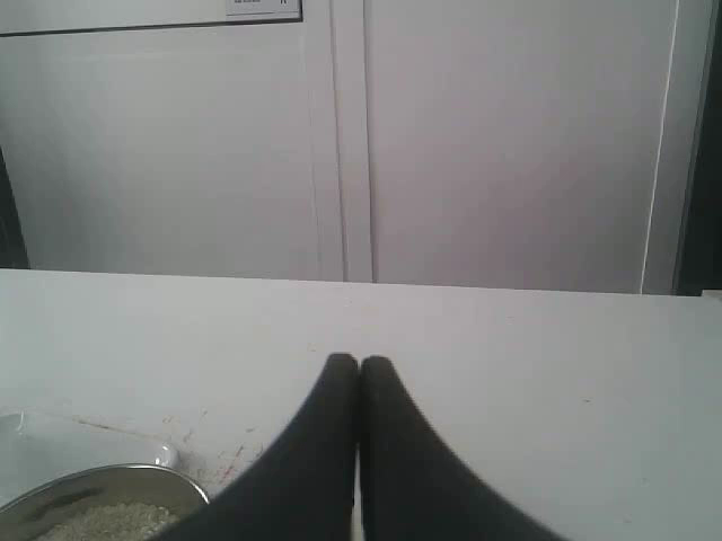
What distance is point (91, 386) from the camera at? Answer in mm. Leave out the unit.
603

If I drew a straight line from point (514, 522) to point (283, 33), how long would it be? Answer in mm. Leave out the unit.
1110

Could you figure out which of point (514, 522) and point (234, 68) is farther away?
point (234, 68)

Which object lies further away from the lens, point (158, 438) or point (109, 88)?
point (109, 88)

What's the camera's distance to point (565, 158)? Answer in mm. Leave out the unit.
1042

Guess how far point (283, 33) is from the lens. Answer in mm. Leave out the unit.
1069

